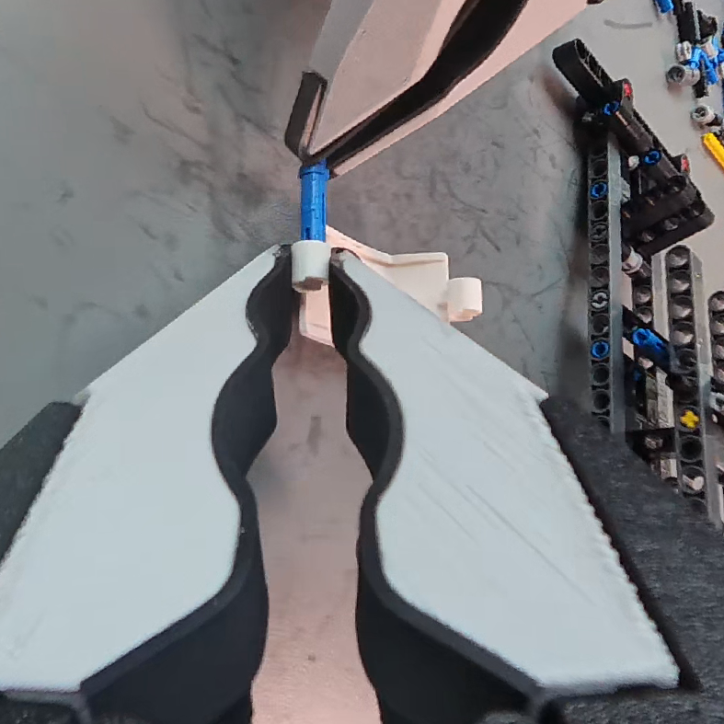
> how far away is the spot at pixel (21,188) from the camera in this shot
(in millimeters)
That's 115 millimeters.
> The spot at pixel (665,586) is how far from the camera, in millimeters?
The spot at pixel (665,586) sits about 75 millimeters away.
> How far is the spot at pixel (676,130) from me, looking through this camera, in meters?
Roughly 0.312 meters from the viewpoint.
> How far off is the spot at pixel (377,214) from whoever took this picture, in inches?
Maybe 6.9 inches.
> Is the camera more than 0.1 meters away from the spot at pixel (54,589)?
nope
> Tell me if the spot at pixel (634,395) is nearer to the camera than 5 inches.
nope
